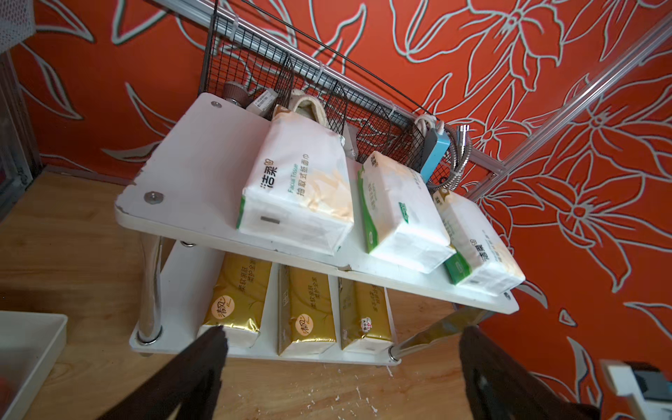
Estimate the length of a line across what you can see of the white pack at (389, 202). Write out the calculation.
Physical size ≈ 15.1 cm
Endpoints: (369, 156), (421, 271)
Size in pixels = sqrt((421 - 369)^2 + (271 - 156)^2) = 126 px
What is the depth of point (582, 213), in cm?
66.3
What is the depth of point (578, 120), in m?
0.703
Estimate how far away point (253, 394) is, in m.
0.409
